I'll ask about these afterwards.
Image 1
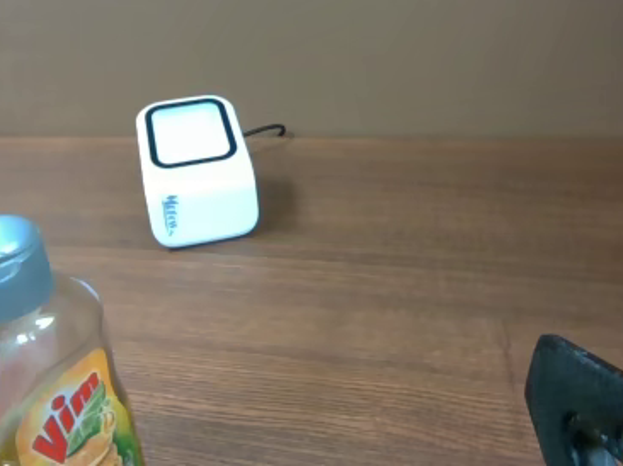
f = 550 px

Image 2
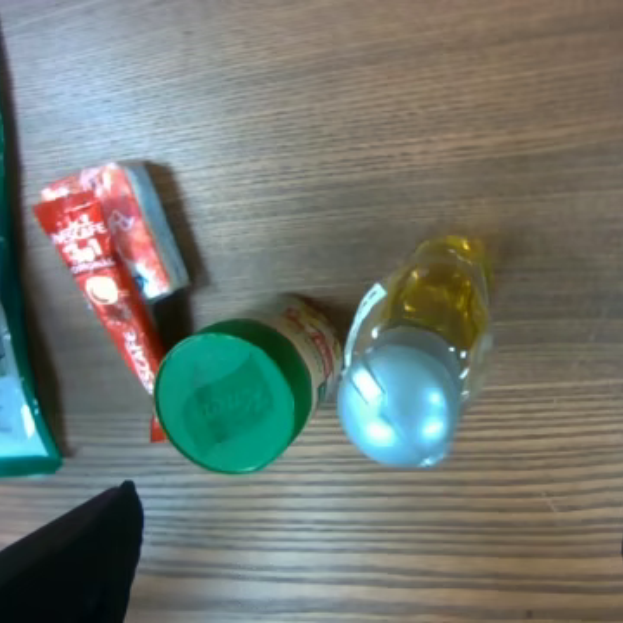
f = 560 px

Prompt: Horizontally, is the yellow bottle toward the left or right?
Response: right

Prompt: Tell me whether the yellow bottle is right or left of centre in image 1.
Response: left

